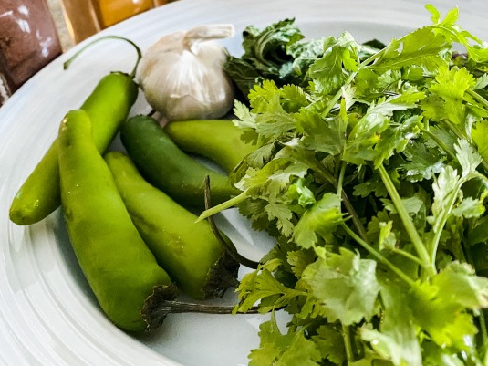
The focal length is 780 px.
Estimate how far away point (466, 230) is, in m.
0.265
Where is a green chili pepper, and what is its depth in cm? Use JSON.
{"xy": [105, 228], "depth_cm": 31.9}
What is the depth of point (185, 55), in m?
0.404
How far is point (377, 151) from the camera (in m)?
0.275
